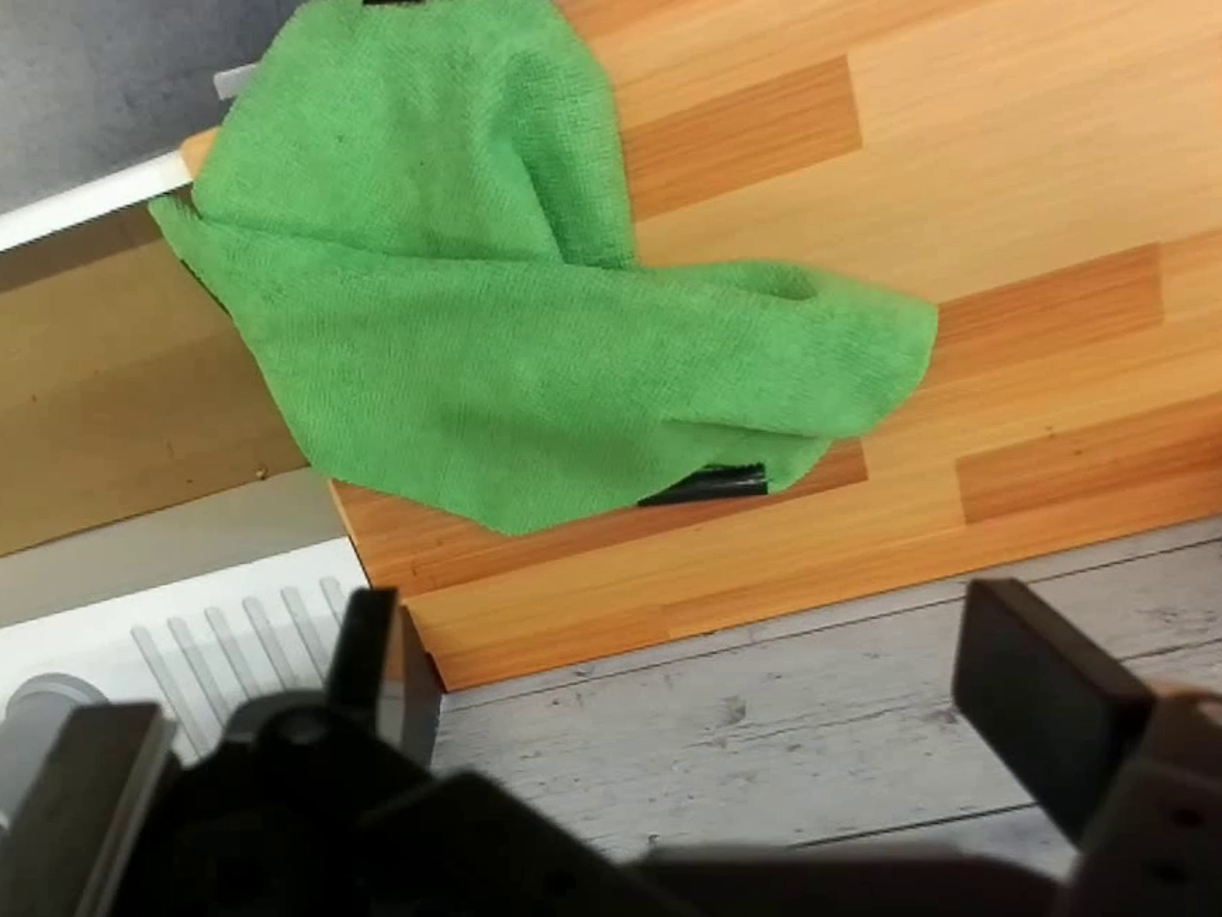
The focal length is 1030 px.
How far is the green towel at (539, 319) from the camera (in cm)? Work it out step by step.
True size ≈ 21.4 cm
Opposite edges: (246, 84), (717, 462)
Apparent size = √((717 − 246)² + (462 − 84)²) = 604 px
Distance from the camera = focal length × true size / apparent size = 1030 × 21.4 / 604 = 36.5 cm
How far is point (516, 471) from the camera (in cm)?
40.1
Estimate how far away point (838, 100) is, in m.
0.348
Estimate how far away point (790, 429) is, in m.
0.367
